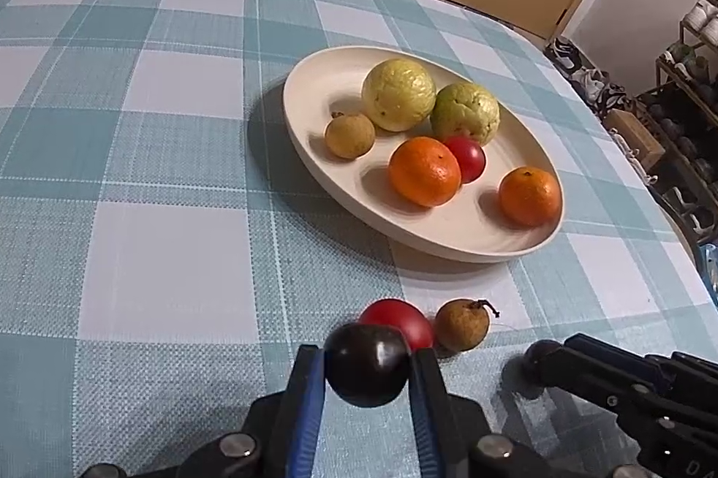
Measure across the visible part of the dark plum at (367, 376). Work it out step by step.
Real span ≈ 2.6 cm
Edge pixels: (367, 324), (367, 408)
Apparent span = 408 − 324 = 84 px
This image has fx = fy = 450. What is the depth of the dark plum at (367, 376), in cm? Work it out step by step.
Distance = focal length × real span / apparent span = 450 × 2.6 / 84 = 13.9 cm
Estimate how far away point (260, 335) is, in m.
0.21
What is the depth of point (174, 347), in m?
0.19
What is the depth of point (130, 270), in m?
0.20
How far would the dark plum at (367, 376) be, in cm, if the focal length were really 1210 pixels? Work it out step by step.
Distance = focal length × real span / apparent span = 1210 × 2.6 / 84 = 37.5 cm
